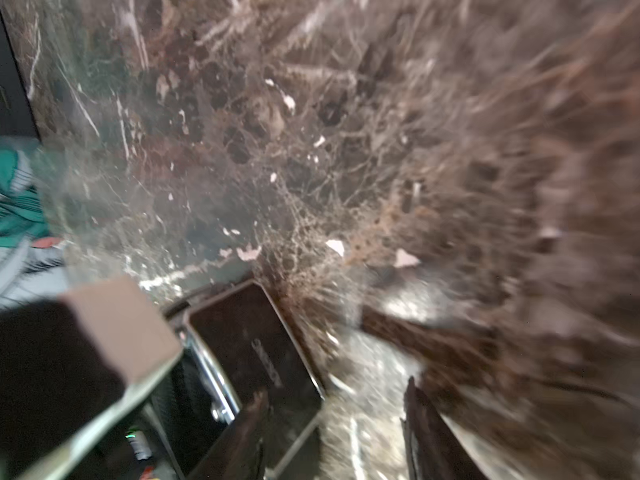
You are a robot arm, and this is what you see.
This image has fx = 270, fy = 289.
Input: Point column 286, row 238 vs point column 14, row 200: is the first one nearer the camera?
Output: yes
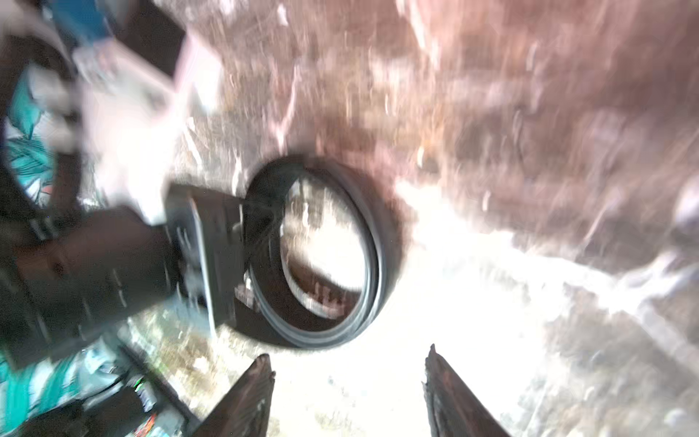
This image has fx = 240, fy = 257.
Input: Point column 635, row 42 vs point column 555, row 397: is the first one nearer the camera?
Output: yes
